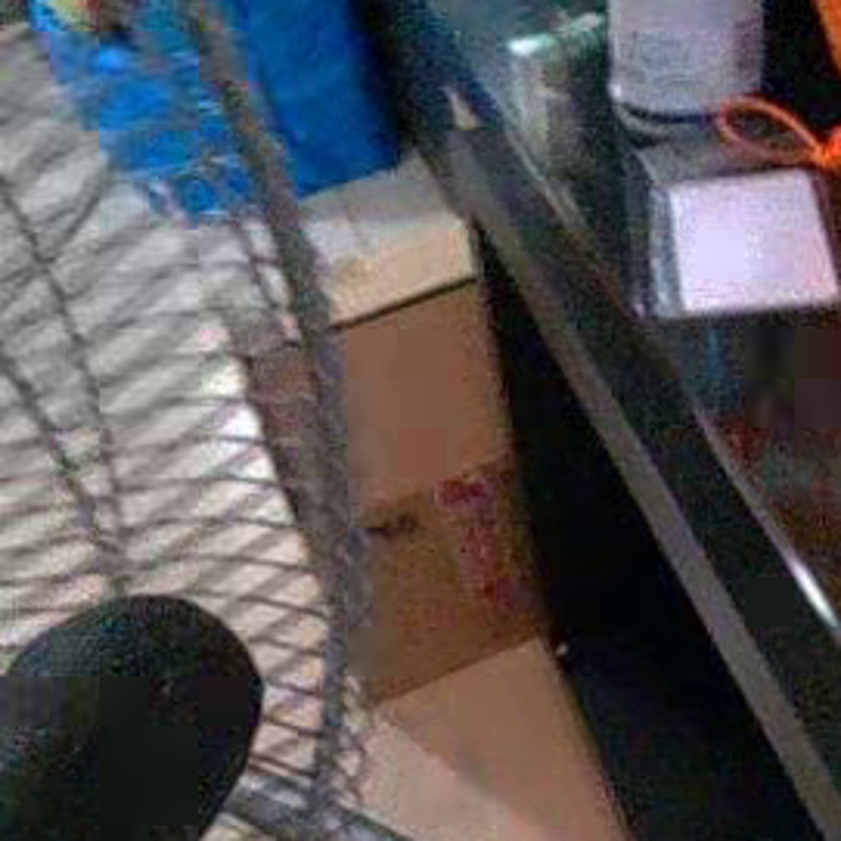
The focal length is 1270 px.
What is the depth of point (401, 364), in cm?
90.7
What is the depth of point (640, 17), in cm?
46.7
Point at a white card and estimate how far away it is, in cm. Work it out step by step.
Location: (749, 234)
Edges: (675, 251), (826, 235)
Apparent size = √((826 − 675)² + (251 − 235)²) = 152 px
Real size ≈ 5.2 cm
Depth = focal length × real size / apparent size = 1270 × 5.2 / 152 = 43.4 cm
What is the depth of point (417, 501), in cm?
88.8
